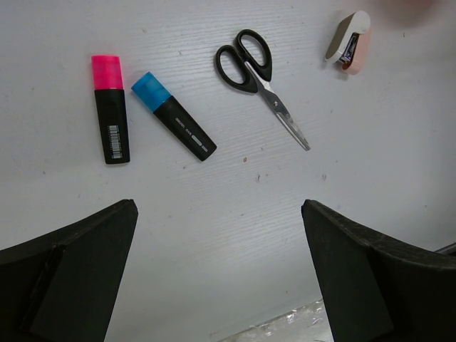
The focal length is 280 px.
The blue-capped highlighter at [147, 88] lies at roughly 11 in from the camera.
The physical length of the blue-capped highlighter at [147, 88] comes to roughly 4 in.
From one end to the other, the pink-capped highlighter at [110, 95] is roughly 4 in.
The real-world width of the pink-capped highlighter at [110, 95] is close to 1 in.
